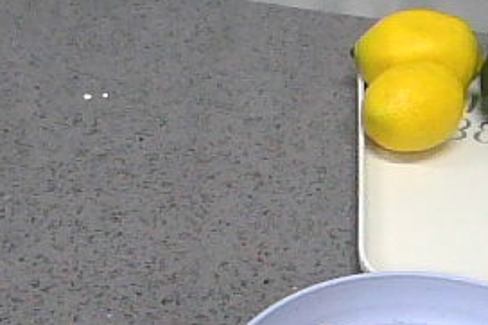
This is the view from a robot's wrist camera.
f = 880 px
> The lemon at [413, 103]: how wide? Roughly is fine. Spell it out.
seven centimetres
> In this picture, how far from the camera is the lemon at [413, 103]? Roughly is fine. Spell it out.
fifty-five centimetres
